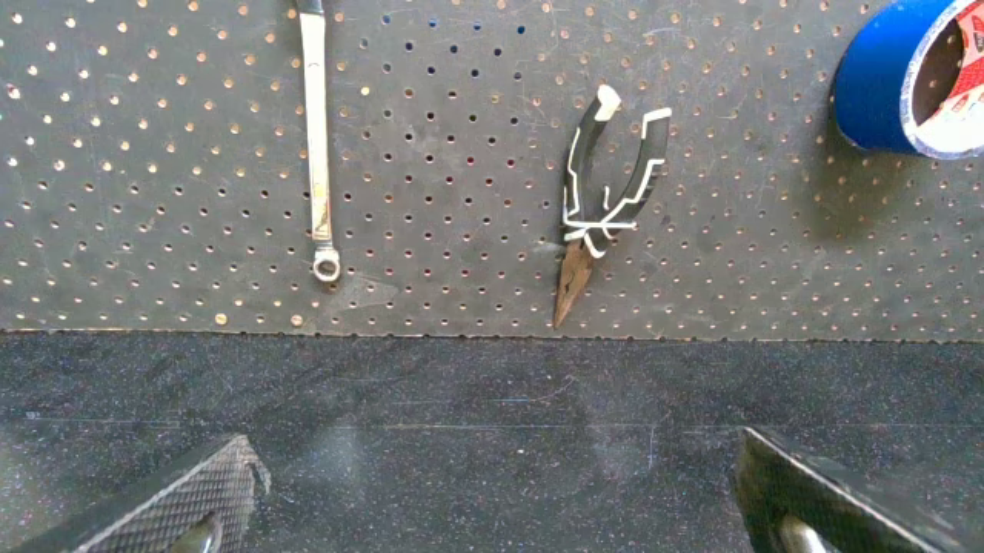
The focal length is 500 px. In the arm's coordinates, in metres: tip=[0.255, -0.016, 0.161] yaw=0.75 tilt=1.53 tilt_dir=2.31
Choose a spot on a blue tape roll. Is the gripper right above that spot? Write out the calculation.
Blue tape roll: pixel (910, 77)
Going straight down, the gripper lands: below the image
Error right in the image ≈ 0.214 m
Error up in the image ≈ 0.235 m
Image right, in the arm's axes = (cos(yaw), sin(yaw)) = (cos(0.75), sin(0.75)) = (0.732, 0.682)
Image up, in the arm's axes = (-sin(yaw), cos(yaw)) = (-0.682, 0.732)
Move = error right * image right + error up * image up = 0.214 * (0.732, 0.682) + 0.235 * (-0.682, 0.732) = (-0.004, 0.318) m
Target = tip + move = (0.255, -0.016) + (-0.004, 0.318) = (0.251, 0.302) m
Distance to move = sqrt((-0.004)^2 + 0.318^2) = 0.318 m
Lined up (within 0.02 m)? 0.318 >= 0.02, so no
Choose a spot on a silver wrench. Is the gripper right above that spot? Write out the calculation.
Silver wrench: pixel (320, 139)
Going straight down, the gripper lands: below the image
Error right in the image ≈ -0.112 m
Error up in the image ≈ 0.230 m
Image right, in the arm's axes = (cos(yaw), sin(yaw)) = (cos(0.75), sin(0.75)) = (0.732, 0.682)
Image up, in the arm's axes = (-sin(yaw), cos(yaw)) = (-0.682, 0.732)
Move = error right * image right + error up * image up = -0.112 * (0.732, 0.682) + 0.230 * (-0.682, 0.732) = (-0.239, 0.092) m
Target = tip + move = (0.255, -0.016) + (-0.239, 0.092) = (0.016, 0.076) m
Distance to move = sqrt((-0.239)^2 + 0.092^2) = 0.256 m
Lined up (within 0.02 m)? 0.256 >= 0.02, so no
